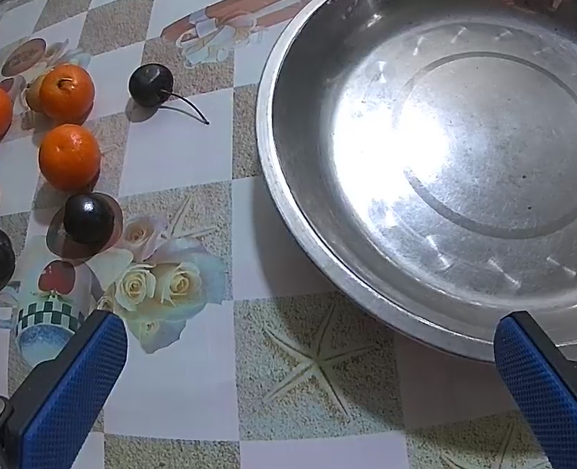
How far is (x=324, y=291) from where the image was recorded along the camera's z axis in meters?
0.186

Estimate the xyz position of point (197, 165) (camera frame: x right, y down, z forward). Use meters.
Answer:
(-0.048, -0.036, 0.225)

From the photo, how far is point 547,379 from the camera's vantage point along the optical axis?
0.077 meters

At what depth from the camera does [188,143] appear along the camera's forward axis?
23.2cm

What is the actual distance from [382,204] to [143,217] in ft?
0.398

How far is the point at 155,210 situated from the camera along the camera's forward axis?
0.219m

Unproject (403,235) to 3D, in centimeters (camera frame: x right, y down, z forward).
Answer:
(5.1, 0.1, 18.8)

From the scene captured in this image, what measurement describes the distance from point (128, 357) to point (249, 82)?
0.535 ft

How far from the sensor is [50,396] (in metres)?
0.074

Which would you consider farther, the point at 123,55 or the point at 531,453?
the point at 123,55

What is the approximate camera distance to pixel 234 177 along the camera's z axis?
8.55 inches

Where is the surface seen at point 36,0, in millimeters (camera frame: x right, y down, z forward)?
(-263, -230, 343)

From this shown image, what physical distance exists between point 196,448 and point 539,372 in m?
0.142

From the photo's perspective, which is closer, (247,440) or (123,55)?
(247,440)

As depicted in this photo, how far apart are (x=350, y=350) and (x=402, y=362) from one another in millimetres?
22

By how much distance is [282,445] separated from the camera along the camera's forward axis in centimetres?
16.4

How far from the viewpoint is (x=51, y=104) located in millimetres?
236

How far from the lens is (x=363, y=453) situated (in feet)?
0.514

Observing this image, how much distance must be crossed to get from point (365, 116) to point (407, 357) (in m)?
0.121

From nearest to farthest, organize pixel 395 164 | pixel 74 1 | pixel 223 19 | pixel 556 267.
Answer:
pixel 556 267 < pixel 395 164 < pixel 223 19 < pixel 74 1

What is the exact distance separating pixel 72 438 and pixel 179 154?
176mm

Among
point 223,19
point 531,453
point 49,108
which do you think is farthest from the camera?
point 223,19

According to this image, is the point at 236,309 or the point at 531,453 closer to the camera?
the point at 531,453
